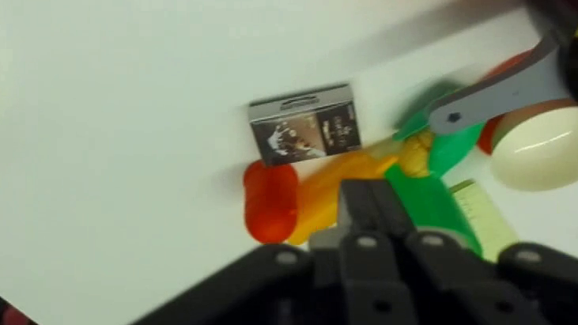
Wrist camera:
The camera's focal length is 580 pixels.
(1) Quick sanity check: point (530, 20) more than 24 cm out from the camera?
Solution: Yes
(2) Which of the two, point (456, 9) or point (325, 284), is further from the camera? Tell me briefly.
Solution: Of the two, point (456, 9) and point (325, 284), the farther is point (456, 9).
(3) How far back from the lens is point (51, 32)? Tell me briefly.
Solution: From the lens, point (51, 32) is about 37.8 cm away.
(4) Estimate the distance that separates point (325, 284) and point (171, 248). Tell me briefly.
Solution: The estimated distance from point (171, 248) to point (325, 284) is 44.0 cm.
